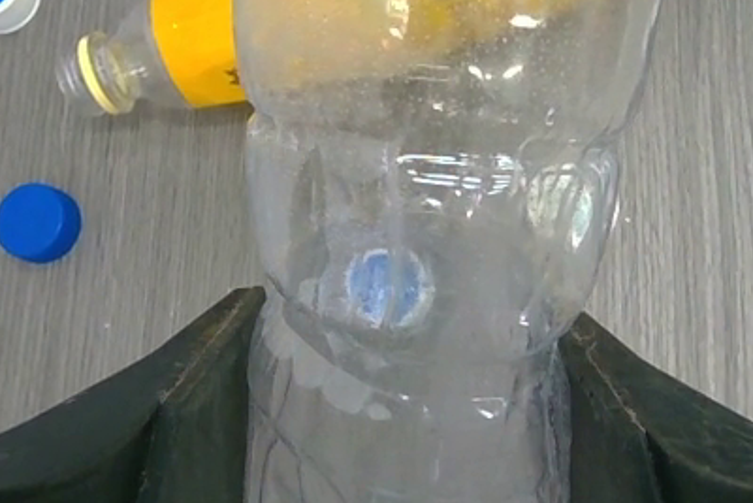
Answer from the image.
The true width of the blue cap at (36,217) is 31 millimetres.
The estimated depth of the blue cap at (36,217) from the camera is 310 millimetres.
